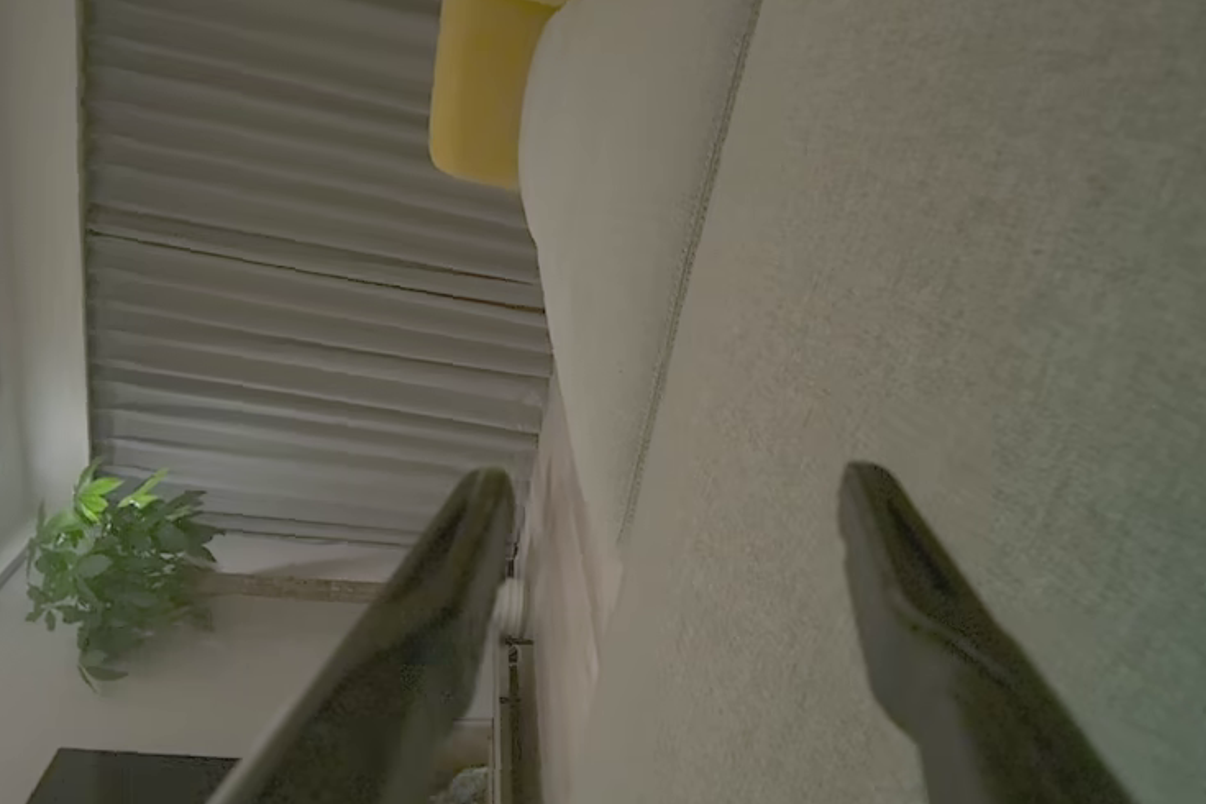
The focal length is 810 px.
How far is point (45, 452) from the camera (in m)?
3.607
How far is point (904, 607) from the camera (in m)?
0.081
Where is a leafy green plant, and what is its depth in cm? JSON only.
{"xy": [118, 553], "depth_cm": 299.0}
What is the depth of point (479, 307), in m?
3.759
